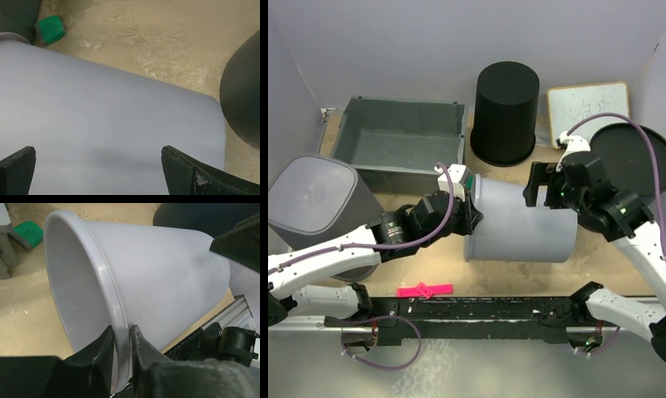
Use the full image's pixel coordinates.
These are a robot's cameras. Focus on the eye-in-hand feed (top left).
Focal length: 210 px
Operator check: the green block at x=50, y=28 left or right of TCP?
left
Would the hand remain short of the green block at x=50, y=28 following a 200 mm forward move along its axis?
yep
